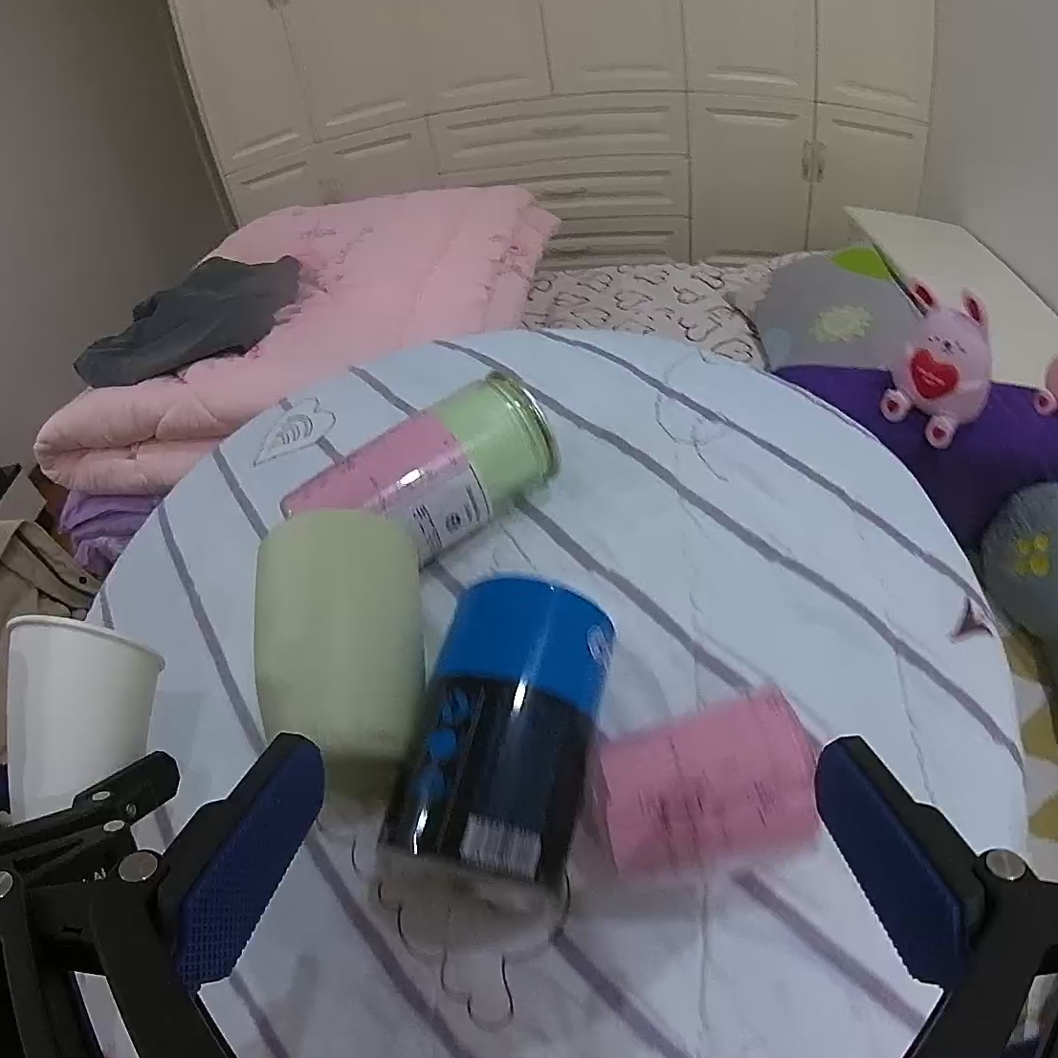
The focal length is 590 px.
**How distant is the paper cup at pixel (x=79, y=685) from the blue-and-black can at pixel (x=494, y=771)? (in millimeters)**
148 millimeters

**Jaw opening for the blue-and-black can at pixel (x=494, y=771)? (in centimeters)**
5.9 centimeters

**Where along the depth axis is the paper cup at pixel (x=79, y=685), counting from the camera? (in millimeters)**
148 millimeters

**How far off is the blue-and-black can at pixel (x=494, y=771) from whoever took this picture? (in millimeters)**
175 millimeters

